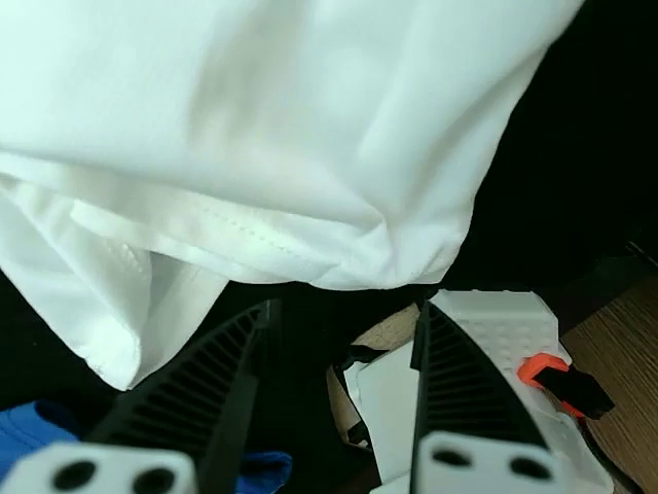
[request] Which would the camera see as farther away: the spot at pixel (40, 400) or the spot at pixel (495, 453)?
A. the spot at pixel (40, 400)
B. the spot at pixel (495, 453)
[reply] A. the spot at pixel (40, 400)
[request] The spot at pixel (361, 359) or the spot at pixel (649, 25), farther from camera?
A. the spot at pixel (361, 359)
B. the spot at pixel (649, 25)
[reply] A. the spot at pixel (361, 359)
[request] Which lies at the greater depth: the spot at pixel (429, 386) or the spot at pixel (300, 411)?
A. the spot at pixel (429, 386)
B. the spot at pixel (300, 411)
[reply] B. the spot at pixel (300, 411)
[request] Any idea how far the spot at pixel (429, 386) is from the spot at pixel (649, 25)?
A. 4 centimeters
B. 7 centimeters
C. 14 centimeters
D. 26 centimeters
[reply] C. 14 centimeters
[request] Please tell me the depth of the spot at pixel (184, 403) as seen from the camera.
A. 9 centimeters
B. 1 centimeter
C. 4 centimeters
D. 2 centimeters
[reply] A. 9 centimeters
